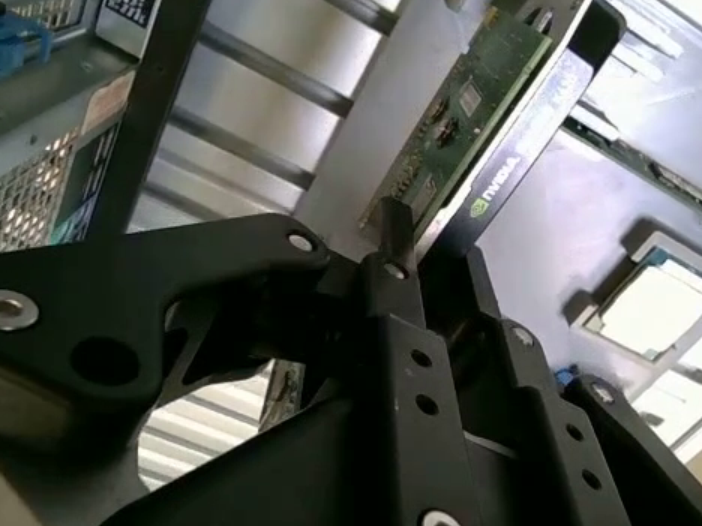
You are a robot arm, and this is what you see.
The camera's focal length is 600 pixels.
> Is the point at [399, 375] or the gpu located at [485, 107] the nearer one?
the point at [399, 375]
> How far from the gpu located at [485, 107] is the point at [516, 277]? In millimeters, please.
approx. 169 mm
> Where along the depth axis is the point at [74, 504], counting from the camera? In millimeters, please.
approx. 63 mm
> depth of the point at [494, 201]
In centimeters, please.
approx. 13.6 cm
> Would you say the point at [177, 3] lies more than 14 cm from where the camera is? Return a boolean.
true
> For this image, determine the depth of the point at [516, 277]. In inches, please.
approx. 11.4 in
